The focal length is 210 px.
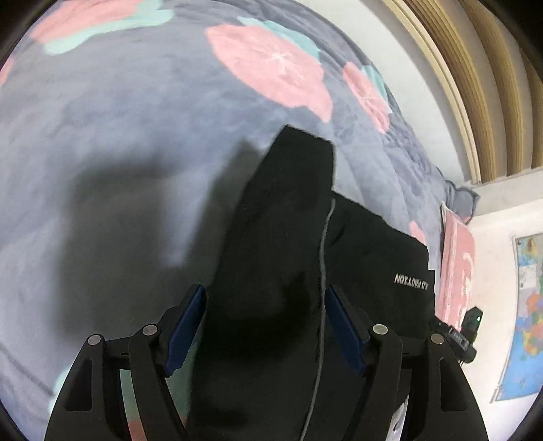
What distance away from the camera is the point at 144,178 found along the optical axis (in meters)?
0.136

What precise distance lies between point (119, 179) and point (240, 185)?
104 millimetres

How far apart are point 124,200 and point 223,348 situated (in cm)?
11.9

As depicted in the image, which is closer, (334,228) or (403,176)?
(334,228)

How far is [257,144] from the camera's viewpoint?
0.207 meters

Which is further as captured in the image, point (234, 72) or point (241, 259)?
point (234, 72)

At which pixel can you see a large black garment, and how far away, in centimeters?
[282, 237], 13.1 centimeters

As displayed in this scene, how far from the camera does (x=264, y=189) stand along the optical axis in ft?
0.470

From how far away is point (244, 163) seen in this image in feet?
0.628

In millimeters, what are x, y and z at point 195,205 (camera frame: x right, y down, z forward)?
(-56, -20, 157)

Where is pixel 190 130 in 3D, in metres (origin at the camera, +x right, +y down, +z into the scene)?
(-0.069, -0.091, 0.165)

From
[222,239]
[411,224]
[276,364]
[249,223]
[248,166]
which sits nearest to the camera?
[276,364]

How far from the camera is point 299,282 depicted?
0.411 ft

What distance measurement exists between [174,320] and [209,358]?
0.045 meters

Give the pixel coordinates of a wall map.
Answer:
(526,322)

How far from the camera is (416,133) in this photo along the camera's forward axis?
2.110 feet

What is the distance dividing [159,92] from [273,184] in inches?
5.77

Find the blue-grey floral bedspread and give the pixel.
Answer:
(136,119)

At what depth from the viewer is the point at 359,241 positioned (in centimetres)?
19.2

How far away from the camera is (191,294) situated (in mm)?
98
